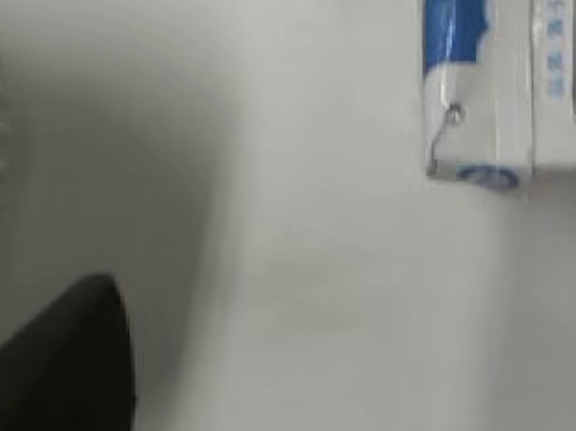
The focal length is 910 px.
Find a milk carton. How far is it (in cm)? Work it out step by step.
Pixel: (500, 30)
Edge pixels: (423, 34), (575, 32)
Apparent size = sqrt((575 - 423)**2 + (34 - 32)**2) = 152 px
Real size ~ 2.9 cm
Distance = focal length * real size / apparent size = 910 * 2.9 / 152 = 17.4 cm
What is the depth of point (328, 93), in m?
0.283
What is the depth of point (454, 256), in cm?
27.5
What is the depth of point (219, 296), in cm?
28.4
